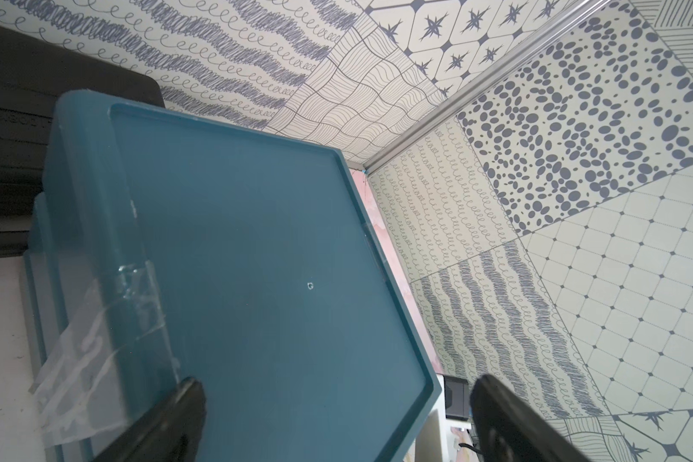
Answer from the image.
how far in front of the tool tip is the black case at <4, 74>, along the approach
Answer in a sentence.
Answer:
For the fingertips to be even with the black case at <4, 74>, the arm must advance 20 centimeters.
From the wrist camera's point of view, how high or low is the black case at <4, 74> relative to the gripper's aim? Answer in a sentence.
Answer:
In the gripper's frame, the black case at <4, 74> sits relative to its pointing line, up or down, at 9 centimeters up.
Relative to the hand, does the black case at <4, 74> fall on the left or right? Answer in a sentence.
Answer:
From the hand's current position, the black case at <4, 74> is to the left.
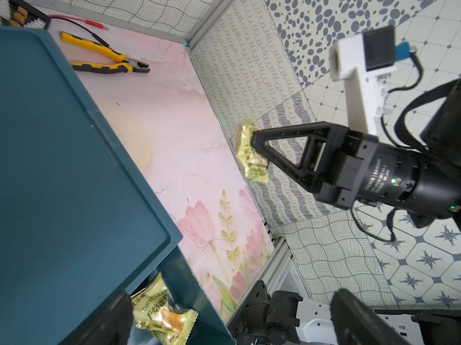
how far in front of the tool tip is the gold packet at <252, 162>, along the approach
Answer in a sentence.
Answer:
For the fingertips to be even with the gold packet at <252, 162>, the arm must advance 15 centimeters.
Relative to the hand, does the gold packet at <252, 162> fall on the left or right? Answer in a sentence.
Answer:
From the hand's current position, the gold packet at <252, 162> is to the right.
